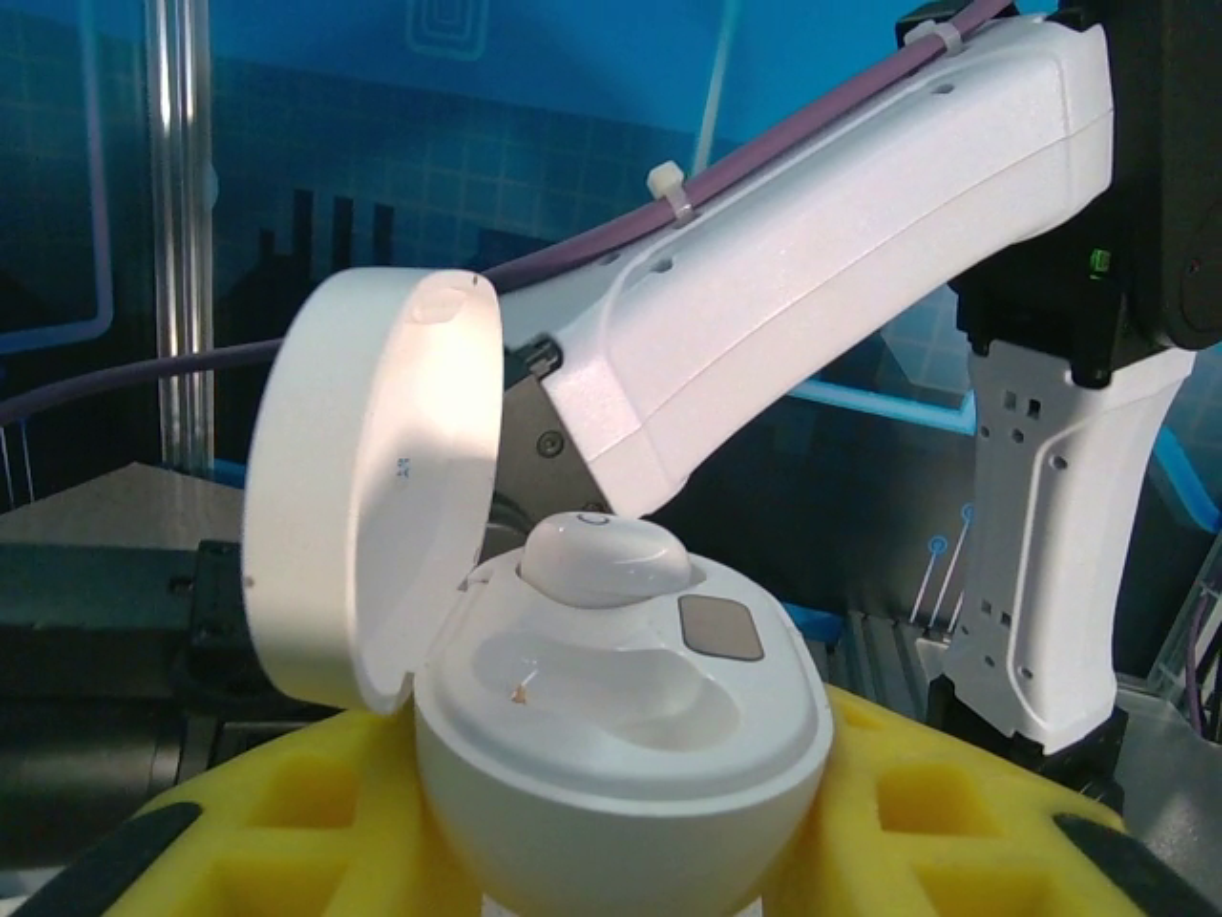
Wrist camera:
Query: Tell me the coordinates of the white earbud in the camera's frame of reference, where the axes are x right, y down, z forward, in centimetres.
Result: (-0.3, 1.1, 7.8)
